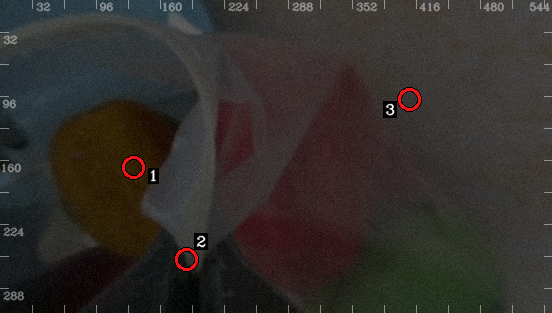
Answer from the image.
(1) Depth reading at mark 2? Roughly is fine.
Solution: The depth is 0.11 m.
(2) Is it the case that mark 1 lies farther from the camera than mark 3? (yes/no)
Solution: No
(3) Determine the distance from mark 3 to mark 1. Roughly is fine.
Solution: Roughly 0.20 m in a straight line.
